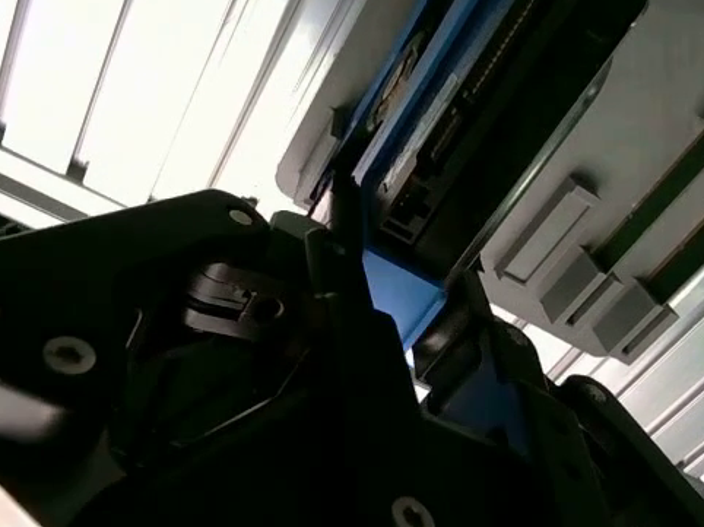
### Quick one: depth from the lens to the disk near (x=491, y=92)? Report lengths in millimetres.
115

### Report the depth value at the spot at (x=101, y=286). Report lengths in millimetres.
79

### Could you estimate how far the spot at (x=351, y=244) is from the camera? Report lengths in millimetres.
117

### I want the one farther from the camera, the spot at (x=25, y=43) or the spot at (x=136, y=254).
spot at (x=25, y=43)

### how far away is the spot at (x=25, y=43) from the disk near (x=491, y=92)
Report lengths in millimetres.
221

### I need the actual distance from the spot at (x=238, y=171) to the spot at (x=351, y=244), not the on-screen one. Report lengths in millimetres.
171

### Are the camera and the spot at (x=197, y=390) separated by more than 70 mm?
yes

